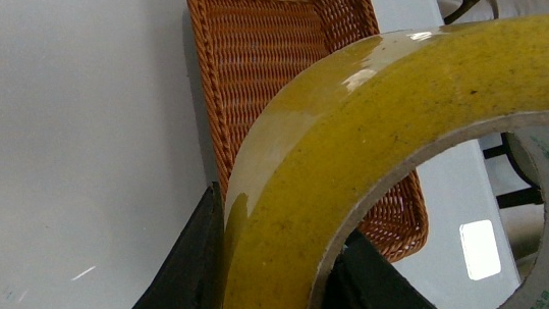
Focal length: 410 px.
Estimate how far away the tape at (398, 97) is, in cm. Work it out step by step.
True size ≈ 6.8 cm
Opposite edges: (222, 292), (505, 20)
Apparent size = sqrt((505 - 222)^2 + (292 - 20)^2) = 393 px
Depth = focal length * true size / apparent size = 410 * 6.8 / 393 = 7.1 cm
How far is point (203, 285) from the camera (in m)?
0.067
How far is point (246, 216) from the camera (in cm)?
7.1
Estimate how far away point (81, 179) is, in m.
0.335
